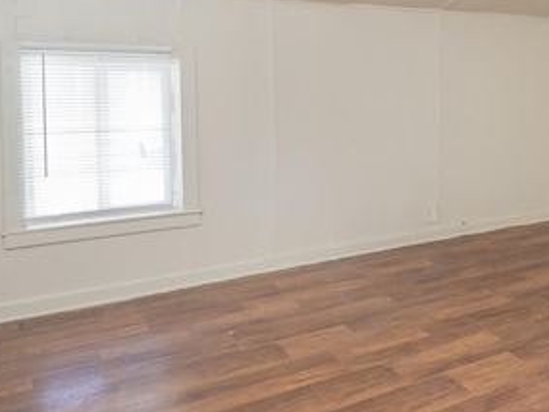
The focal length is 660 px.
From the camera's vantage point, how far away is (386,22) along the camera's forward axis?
482 centimetres

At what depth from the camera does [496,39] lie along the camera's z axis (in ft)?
17.2

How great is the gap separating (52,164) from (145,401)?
181 cm

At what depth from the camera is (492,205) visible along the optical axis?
542 cm

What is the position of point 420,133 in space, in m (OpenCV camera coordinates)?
(1.14, -0.56, 5.02)

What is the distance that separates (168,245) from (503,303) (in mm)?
2087

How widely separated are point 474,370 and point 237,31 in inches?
104

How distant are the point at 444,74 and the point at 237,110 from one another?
1749 millimetres

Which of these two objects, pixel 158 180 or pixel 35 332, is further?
pixel 158 180

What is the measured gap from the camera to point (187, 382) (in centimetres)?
290

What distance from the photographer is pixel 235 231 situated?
4.47 m

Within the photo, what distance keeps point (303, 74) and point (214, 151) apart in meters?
0.82

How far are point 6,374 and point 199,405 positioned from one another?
98 cm

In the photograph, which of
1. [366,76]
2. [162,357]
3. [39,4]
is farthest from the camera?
[366,76]

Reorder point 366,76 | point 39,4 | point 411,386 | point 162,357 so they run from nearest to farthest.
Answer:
point 411,386 < point 162,357 < point 39,4 < point 366,76

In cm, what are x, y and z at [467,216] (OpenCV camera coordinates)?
(160, 9, 532)

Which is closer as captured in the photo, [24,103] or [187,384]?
[187,384]

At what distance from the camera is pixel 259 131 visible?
4.46m

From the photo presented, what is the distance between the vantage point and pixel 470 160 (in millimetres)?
5273

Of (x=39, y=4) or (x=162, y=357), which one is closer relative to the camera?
(x=162, y=357)

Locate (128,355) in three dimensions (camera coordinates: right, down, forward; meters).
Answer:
(-0.67, 0.71, 3.27)

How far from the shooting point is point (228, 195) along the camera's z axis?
4429 mm

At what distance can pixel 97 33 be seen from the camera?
4.02 meters
